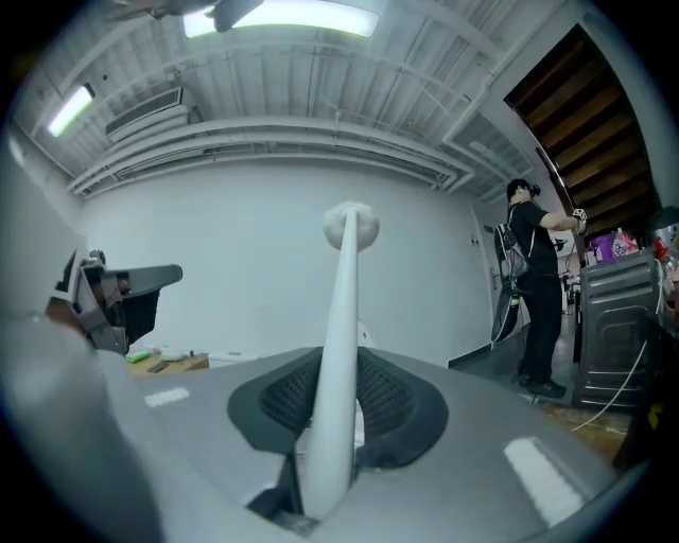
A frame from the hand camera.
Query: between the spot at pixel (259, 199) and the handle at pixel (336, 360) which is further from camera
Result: the spot at pixel (259, 199)
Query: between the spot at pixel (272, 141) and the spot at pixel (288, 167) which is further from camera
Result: the spot at pixel (288, 167)
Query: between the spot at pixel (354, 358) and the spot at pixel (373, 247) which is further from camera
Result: the spot at pixel (373, 247)
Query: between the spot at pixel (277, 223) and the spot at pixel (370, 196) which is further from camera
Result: the spot at pixel (370, 196)
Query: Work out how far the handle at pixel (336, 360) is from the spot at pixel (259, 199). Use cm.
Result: approximately 160 cm
